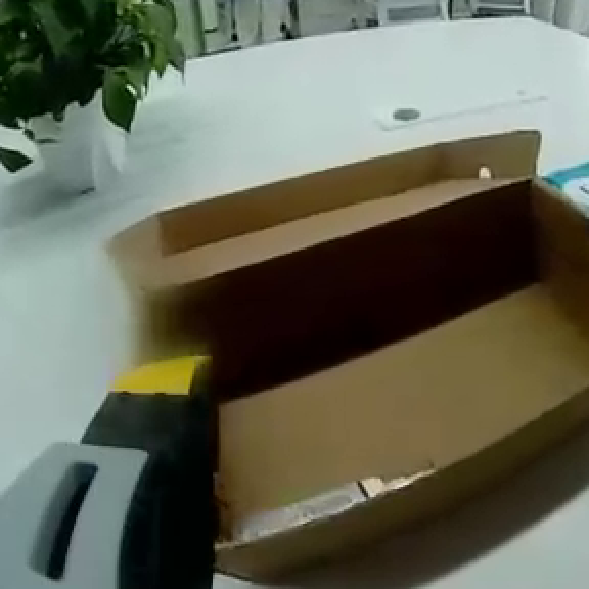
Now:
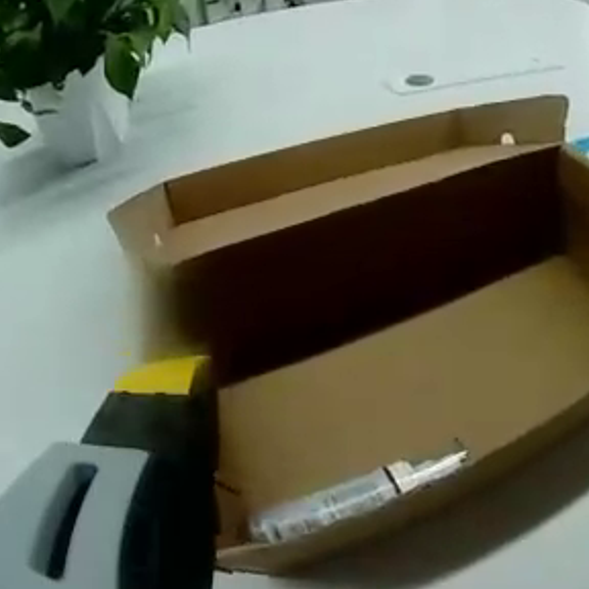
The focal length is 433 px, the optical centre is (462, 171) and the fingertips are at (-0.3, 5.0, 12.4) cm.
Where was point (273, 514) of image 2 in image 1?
[256, 521]
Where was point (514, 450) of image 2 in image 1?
[479, 466]
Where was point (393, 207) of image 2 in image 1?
[374, 239]
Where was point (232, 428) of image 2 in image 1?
[226, 441]
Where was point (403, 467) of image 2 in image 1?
[375, 482]
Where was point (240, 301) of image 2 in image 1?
[231, 325]
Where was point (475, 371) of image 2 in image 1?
[450, 392]
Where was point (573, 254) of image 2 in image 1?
[549, 282]
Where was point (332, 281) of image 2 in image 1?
[317, 307]
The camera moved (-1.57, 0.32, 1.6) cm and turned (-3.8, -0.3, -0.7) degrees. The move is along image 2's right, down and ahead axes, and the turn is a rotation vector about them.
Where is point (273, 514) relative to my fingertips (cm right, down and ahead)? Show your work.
In image 1: (256, 521)
Lens distortion: too large to triangulate
Depth by eye ~ 14.0 cm
Right of the camera ~ -8.9 cm
Down from the camera ~ 16.1 cm
Offset = (right, down, depth) - fingertips = (-8.9, 16.1, 14.0) - (-0.3, 5.0, 12.4) = (-8.6, 11.1, 1.6) cm
Would closing now pinch that exact spot? no
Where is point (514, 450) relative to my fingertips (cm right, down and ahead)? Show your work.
In image 1: (479, 466)
Lens distortion: too large to triangulate
Depth by eye ~ 15.0 cm
Right of the camera ~ 2.1 cm
Down from the camera ~ 11.5 cm
Offset = (right, down, depth) - fingertips = (2.1, 11.5, 15.0) - (-0.3, 5.0, 12.4) = (2.4, 6.5, 2.6) cm
Would closing now pinch that exact spot? no
